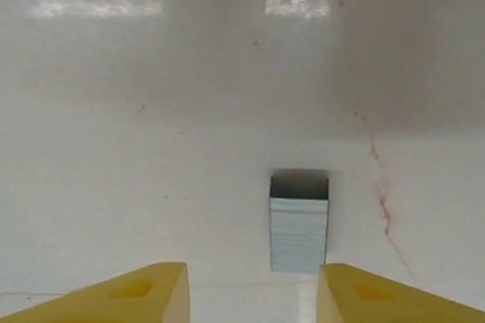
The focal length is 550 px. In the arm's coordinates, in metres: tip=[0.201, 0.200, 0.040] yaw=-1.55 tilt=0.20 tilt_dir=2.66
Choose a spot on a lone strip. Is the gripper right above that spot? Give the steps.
Lone strip: at (298, 225)
Going straight down, the gripper lands at: (266, 174)
Error right in the picture ≈ 0.008 m
Error up in the picture ≈ -0.015 m
Picture right, in the arm's axes = (cos(yaw), sin(yaw)) = (cos(-1.55), sin(-1.55)) = (0.021, -1.000)
Picture up, in the arm's axes = (-sin(yaw), cos(yaw)) = (1.000, 0.021)
Move = error right × picture right + error up × picture up = 0.008 × (0.021, -1.000) + (-0.015) × (1.000, 0.021) = (-0.015, -0.008) m
New position = tip + move = (0.201, 0.200) + (-0.015, -0.008) = (0.186, 0.192) m
Distance to move = √((-0.015)² + (-0.008)²) = 0.017 m
Lined up (within 0.02 m)? 0.017 < 0.02, so yes
